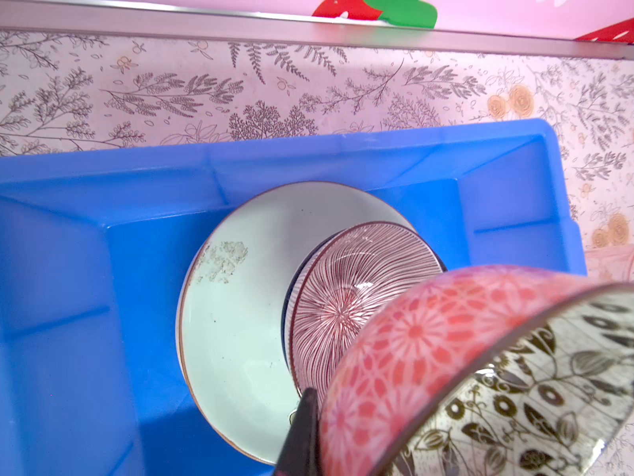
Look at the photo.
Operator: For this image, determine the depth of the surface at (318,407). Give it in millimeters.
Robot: About 78mm
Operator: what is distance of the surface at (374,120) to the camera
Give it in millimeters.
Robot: About 281mm
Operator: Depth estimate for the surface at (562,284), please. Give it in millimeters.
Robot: About 57mm
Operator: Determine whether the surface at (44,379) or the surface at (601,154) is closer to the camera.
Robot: The surface at (44,379)
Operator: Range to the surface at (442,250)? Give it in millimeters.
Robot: About 279mm
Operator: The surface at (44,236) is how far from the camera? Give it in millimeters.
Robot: About 156mm
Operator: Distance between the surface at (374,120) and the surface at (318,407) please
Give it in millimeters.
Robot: About 266mm
